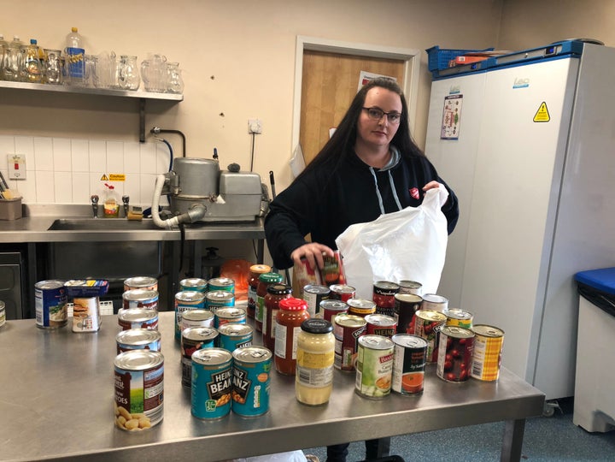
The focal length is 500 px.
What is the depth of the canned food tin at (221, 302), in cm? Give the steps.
Edge pixels: (205, 301), (235, 301)
Actual size: about 7.1 cm
Size in the image = 235 - 205 = 30 px
Depth = focal length * actual size / size in the image = 500 * 7.1 / 30 = 118.3 cm
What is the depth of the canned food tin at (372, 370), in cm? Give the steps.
Edge pixels: (376, 334), (373, 398)
Actual size: about 12.5 cm
Size in the image = sqrt((376 - 373)^2 + (398 - 334)^2) = 64 px
Depth = focal length * actual size / size in the image = 500 * 12.5 / 64 = 97.7 cm
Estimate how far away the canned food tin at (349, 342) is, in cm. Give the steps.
Edge pixels: (349, 314), (349, 371)
Actual size: about 12.2 cm
Size in the image = 371 - 314 = 57 px
Depth = focal length * actual size / size in the image = 500 * 12.2 / 57 = 107.0 cm
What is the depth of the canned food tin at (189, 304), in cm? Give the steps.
Edge pixels: (178, 291), (178, 340)
Actual size: about 11.4 cm
Size in the image = 340 - 291 = 49 px
Depth = focal length * actual size / size in the image = 500 * 11.4 / 49 = 116.3 cm
